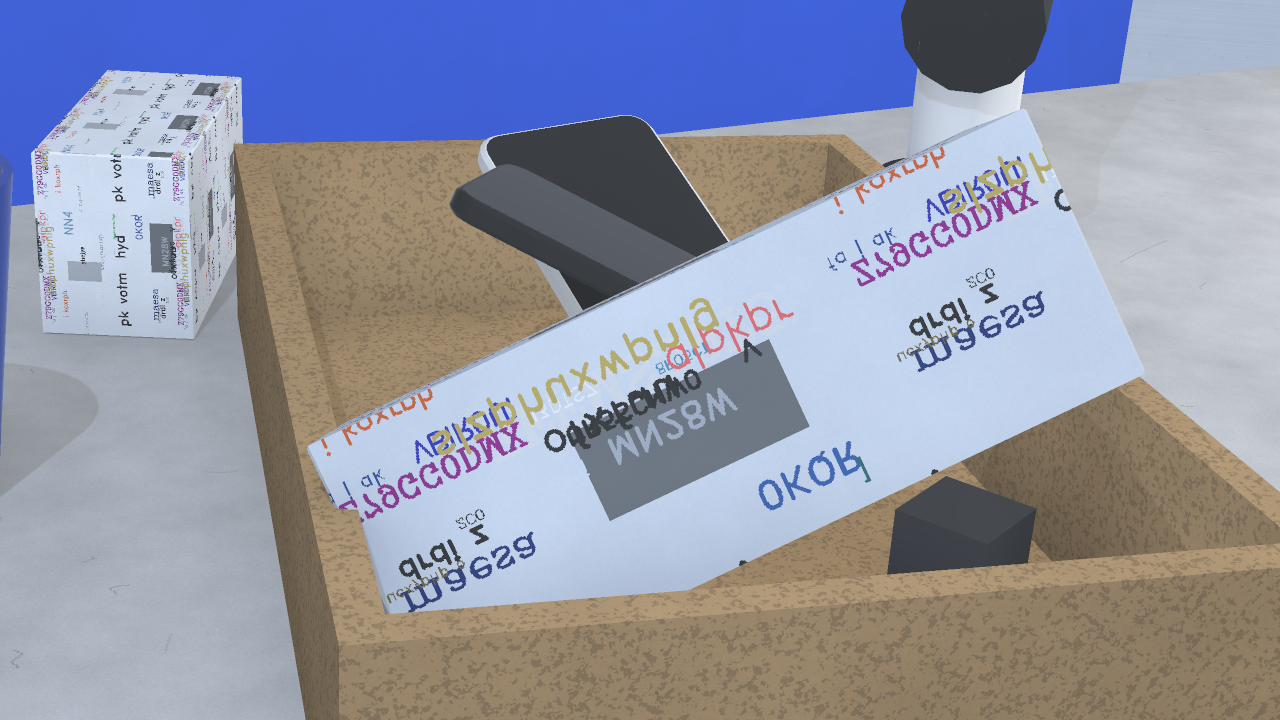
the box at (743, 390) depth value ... 19 inches
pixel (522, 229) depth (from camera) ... 23 inches
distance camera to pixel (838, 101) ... 53 inches
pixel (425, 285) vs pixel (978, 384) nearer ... pixel (978, 384)
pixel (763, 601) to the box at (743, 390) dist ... 2 inches
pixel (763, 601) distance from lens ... 17 inches
